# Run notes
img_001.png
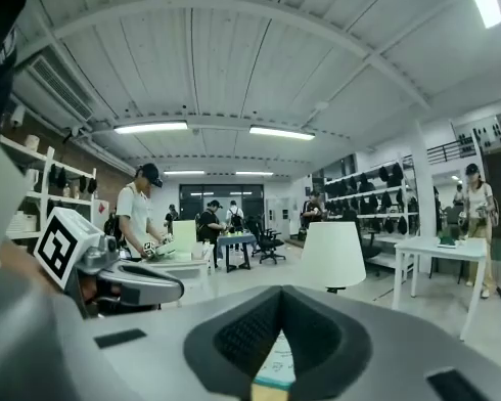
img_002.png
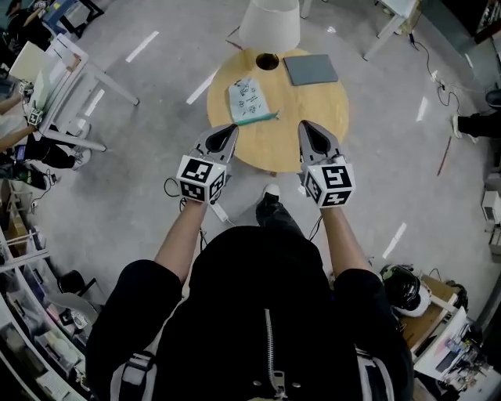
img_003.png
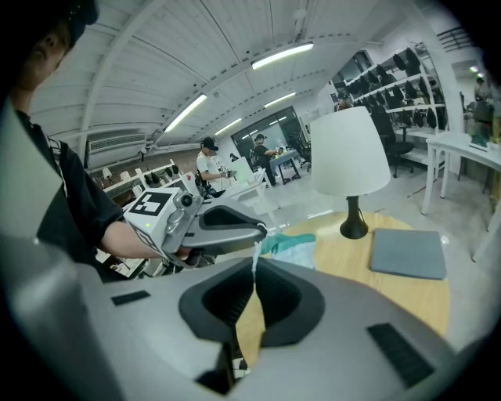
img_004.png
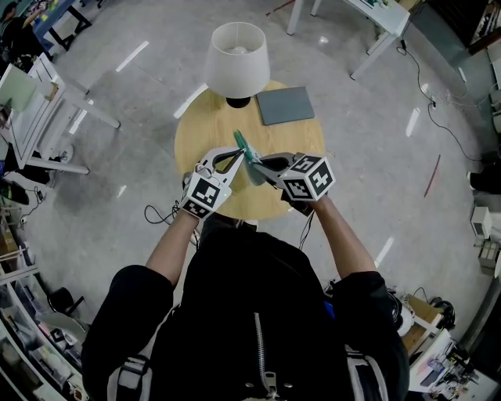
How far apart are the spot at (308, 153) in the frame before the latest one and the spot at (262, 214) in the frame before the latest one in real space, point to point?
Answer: 2.24 m
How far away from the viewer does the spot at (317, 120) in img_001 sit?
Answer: 2.66 m
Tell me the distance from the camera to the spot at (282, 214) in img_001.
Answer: 4.57 m
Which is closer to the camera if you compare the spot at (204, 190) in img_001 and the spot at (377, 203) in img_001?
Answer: The spot at (377, 203) in img_001
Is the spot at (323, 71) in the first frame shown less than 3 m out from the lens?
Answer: Yes
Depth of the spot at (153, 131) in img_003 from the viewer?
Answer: 2.14 m
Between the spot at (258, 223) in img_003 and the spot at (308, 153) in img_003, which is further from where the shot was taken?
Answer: The spot at (308, 153) in img_003
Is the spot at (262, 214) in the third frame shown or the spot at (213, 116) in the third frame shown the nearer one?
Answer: The spot at (262, 214) in the third frame shown
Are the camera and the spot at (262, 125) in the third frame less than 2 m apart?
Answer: No
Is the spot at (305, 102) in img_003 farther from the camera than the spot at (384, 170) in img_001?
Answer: Yes
